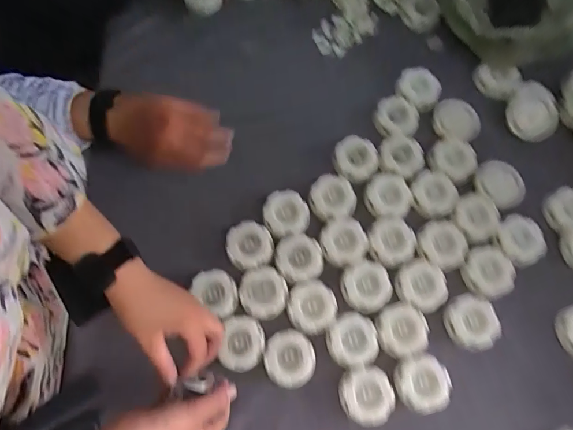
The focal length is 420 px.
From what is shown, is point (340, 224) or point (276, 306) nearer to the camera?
point (276, 306)

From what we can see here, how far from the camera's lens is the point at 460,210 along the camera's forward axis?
652 mm

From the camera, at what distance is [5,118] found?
341 mm

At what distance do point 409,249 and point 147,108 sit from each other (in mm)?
412

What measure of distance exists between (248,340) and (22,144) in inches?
13.42

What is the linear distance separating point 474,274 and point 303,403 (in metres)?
0.299

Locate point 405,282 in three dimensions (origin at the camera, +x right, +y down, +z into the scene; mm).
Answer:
(168, 95, 597)

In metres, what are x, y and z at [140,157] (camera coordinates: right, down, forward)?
(-0.209, -0.082, 0.604)

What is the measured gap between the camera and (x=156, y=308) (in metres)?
0.411

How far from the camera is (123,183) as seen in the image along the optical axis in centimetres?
64.9

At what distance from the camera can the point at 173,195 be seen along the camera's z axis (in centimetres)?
67.5

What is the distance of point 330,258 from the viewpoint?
0.625 metres

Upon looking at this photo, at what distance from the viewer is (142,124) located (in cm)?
55.0

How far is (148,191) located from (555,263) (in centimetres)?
64.8

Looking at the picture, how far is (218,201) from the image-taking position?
0.708 m

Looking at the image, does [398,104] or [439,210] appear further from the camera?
[398,104]

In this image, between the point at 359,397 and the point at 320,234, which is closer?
the point at 359,397

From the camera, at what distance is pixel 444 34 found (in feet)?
2.699

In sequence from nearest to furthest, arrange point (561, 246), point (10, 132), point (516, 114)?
1. point (10, 132)
2. point (561, 246)
3. point (516, 114)

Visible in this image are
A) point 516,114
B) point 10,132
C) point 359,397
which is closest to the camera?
point 10,132

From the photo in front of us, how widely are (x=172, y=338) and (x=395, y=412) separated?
303mm

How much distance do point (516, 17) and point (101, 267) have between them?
2.594ft

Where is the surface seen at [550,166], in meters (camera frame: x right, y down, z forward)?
(0.449, -0.082, 0.718)
